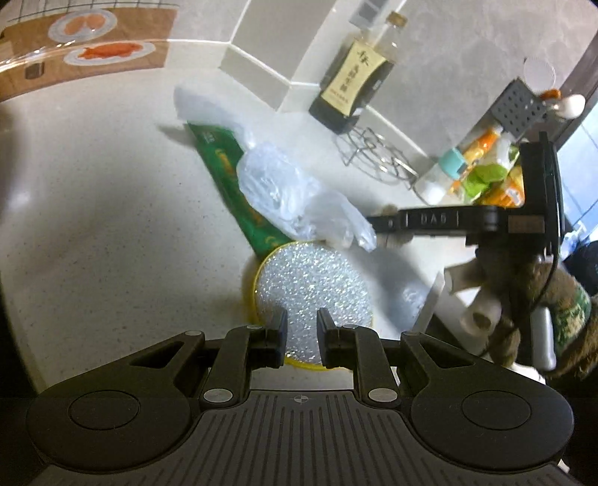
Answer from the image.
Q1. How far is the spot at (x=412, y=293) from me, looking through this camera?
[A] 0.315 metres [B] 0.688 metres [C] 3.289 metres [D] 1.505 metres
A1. A

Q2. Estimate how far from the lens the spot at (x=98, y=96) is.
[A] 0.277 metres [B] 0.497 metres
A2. A

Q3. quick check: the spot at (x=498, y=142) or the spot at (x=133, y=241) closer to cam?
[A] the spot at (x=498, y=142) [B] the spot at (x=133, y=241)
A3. B

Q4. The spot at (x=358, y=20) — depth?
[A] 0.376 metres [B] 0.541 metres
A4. A

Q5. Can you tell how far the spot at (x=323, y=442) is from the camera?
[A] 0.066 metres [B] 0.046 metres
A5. B

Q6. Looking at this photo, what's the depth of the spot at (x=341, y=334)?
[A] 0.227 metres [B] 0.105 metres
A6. B

